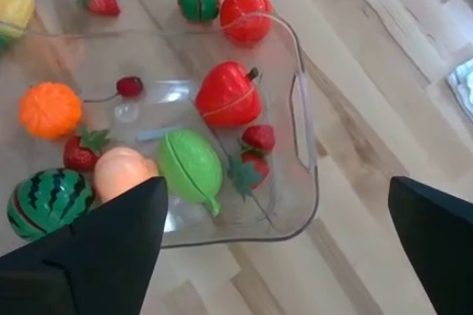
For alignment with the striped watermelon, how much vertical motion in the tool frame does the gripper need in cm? 8.8 centimeters down
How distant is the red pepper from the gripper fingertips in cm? 20.7 centimeters
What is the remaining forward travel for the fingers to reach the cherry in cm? 23.8 centimeters
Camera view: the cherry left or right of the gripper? left
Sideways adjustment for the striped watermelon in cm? 16.6 centimeters left
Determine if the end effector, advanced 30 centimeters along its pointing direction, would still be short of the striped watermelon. no
